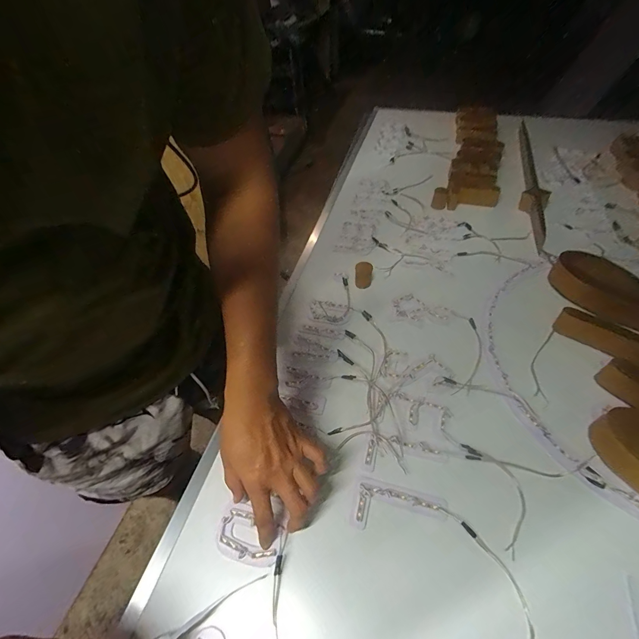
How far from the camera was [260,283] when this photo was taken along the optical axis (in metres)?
0.373

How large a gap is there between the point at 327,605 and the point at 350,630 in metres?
0.039

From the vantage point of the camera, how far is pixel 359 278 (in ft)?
2.096

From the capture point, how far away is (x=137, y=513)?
1.079 meters

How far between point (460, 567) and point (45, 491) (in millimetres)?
1259

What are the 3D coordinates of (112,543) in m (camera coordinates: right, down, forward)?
(-0.655, 0.709, 1.048)

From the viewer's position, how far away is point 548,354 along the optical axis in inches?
20.85

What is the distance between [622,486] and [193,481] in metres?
0.542

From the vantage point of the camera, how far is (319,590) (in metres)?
0.454

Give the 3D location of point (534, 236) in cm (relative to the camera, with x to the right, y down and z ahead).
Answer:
(45.9, -17.6, 70.4)

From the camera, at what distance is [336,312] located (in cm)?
59.6

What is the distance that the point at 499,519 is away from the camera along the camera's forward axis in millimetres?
388

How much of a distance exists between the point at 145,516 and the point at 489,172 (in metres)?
1.436

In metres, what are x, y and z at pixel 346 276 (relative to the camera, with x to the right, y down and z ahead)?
(0.053, -0.085, 0.652)

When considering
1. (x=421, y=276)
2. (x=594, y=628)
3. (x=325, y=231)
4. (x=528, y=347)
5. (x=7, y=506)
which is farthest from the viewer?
(x=7, y=506)

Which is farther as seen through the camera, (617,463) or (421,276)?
(421,276)

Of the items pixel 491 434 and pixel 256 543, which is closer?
pixel 256 543

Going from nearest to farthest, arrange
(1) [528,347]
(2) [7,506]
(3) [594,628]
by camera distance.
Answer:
(3) [594,628]
(1) [528,347]
(2) [7,506]

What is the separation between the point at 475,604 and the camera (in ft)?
1.245

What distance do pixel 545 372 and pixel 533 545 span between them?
23.8cm

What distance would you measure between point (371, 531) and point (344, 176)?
2.654ft

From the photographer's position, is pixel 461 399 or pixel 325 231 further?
pixel 325 231

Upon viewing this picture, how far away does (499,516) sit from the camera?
390mm
